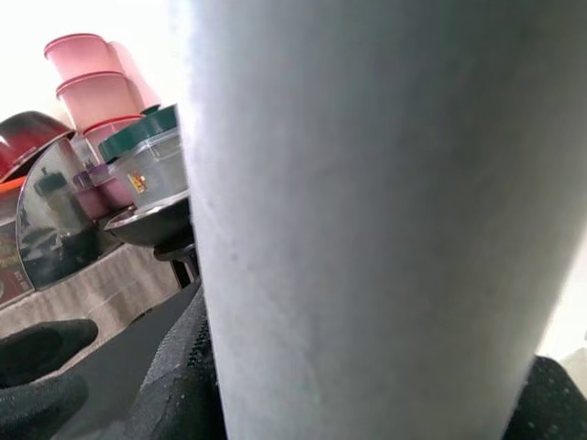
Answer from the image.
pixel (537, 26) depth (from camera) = 3.9 centimeters
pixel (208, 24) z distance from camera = 4.5 centimeters
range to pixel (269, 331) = 5.7 centimeters
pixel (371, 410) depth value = 5.7 centimeters
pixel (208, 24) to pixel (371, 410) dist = 5.9 centimeters
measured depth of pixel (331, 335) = 5.3 centimeters
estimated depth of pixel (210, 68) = 4.7 centimeters
